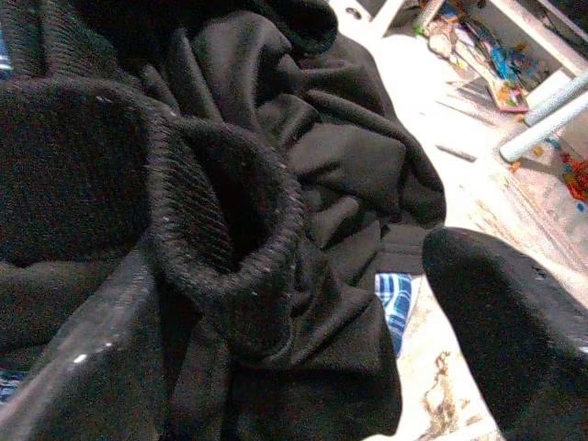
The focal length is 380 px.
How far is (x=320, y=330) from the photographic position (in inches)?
4.72

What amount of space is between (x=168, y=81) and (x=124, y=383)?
0.120 metres

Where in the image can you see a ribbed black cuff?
(231, 221)

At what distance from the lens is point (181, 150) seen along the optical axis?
0.072 m

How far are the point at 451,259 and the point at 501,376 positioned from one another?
0.029m

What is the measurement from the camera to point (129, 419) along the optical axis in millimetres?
63

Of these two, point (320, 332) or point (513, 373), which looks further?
point (320, 332)

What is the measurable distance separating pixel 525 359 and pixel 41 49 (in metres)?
0.134

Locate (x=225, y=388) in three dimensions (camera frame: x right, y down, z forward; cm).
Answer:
(-2.1, 5.0, 11.0)

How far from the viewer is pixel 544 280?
6.9 cm

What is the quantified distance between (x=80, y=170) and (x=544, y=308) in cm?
9.6

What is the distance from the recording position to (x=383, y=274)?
0.662 ft

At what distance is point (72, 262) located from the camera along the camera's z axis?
0.312 feet

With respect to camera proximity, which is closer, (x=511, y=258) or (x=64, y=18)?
(x=511, y=258)

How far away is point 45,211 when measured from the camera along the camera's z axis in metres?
0.087

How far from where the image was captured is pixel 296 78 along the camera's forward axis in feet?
0.594

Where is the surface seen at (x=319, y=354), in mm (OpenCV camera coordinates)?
(7, 43, 121)

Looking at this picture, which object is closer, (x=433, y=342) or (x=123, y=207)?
(x=123, y=207)
